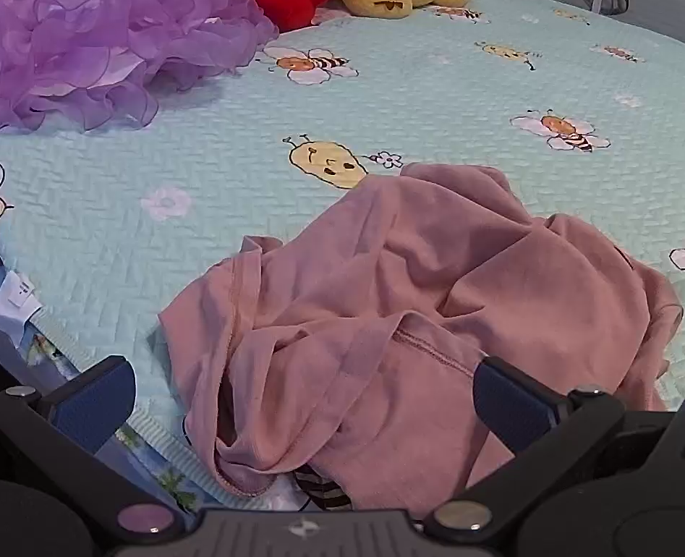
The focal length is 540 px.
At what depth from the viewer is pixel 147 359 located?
0.355m

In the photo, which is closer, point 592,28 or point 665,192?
point 665,192

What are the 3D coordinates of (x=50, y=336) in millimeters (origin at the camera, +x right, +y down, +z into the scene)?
(-222, 48, 368)

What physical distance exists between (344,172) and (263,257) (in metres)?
0.198

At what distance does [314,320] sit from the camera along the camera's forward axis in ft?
1.108

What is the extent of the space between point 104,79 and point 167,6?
0.194 metres

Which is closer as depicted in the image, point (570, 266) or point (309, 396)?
point (309, 396)

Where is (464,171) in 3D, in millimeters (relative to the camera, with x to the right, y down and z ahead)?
(95, -82, 405)

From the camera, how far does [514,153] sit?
619 mm

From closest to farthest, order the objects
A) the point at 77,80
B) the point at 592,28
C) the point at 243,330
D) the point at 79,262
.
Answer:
the point at 243,330, the point at 79,262, the point at 77,80, the point at 592,28

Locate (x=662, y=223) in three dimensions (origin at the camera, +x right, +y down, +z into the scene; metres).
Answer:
(0.366, -0.054, 0.533)

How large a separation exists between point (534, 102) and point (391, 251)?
50.8cm

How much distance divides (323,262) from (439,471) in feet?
0.542

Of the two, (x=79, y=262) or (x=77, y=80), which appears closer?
(x=79, y=262)

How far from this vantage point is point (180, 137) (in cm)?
58.1

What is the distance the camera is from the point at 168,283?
16.24 inches

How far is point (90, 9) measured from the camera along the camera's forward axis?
58.2cm

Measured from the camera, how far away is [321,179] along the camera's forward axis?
54.3cm

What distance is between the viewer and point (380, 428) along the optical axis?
281 millimetres

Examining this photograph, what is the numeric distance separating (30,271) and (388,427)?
32.3cm

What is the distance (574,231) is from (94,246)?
0.398 meters

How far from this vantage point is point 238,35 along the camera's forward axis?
66.6cm

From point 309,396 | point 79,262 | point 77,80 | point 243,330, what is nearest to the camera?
point 309,396
